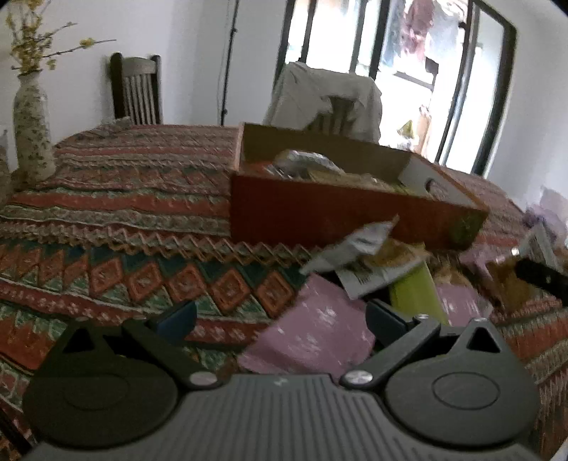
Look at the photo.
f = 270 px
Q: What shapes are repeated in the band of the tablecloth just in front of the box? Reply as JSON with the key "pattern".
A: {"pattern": "diamonds"}
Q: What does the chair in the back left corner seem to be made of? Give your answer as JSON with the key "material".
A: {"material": "wood"}
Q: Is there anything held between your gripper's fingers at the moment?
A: No, nothing is held
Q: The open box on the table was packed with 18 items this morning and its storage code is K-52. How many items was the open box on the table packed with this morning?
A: The open box was packed with 18 items this morning.
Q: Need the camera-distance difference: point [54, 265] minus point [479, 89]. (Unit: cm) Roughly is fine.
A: -170
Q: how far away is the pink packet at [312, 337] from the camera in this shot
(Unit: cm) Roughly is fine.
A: 15
